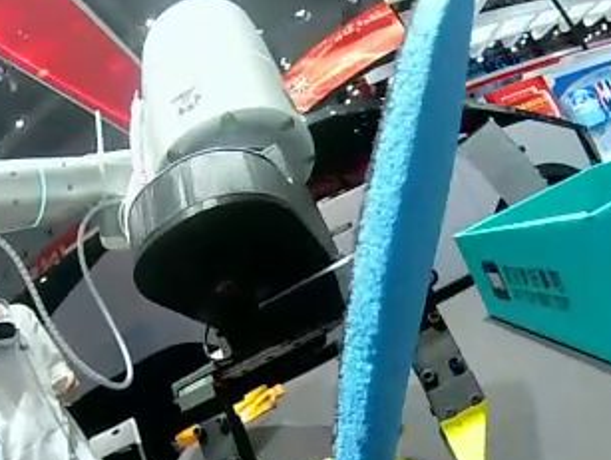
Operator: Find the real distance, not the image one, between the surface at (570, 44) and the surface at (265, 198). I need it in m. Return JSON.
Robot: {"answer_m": 9.106}
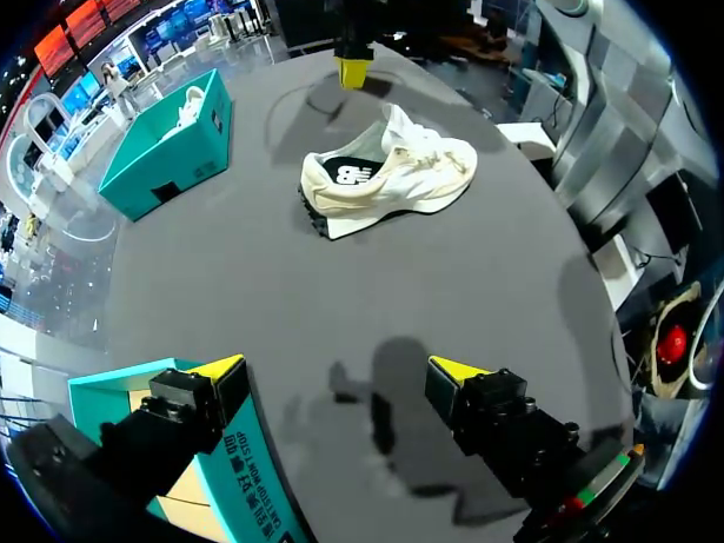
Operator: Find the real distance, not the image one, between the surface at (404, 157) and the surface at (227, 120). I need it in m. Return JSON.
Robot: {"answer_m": 0.518}
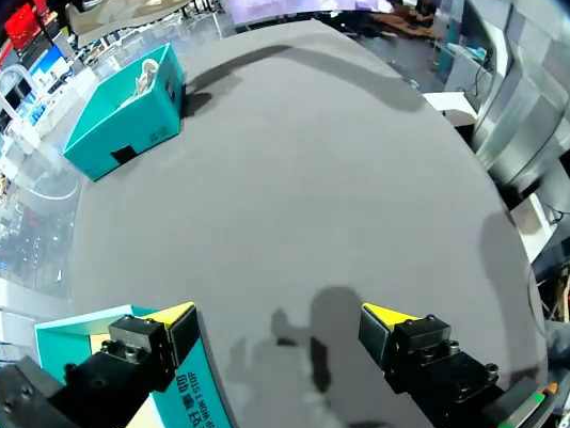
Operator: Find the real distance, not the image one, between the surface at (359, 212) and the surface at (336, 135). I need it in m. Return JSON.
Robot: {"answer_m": 0.167}
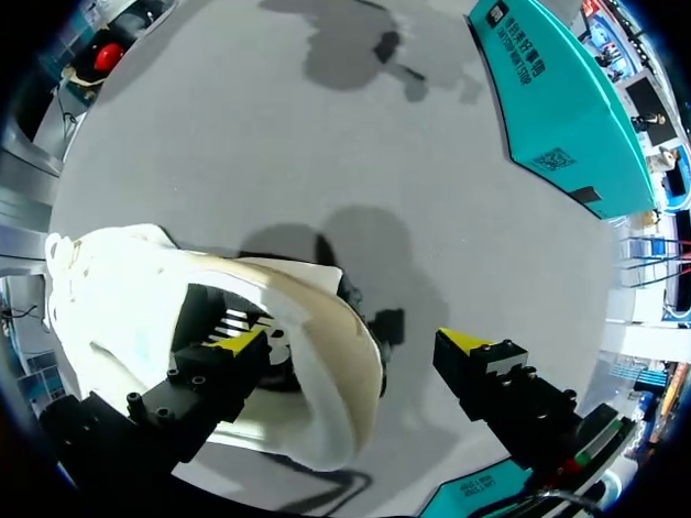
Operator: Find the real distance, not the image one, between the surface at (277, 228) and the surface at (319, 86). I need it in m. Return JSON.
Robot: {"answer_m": 0.137}
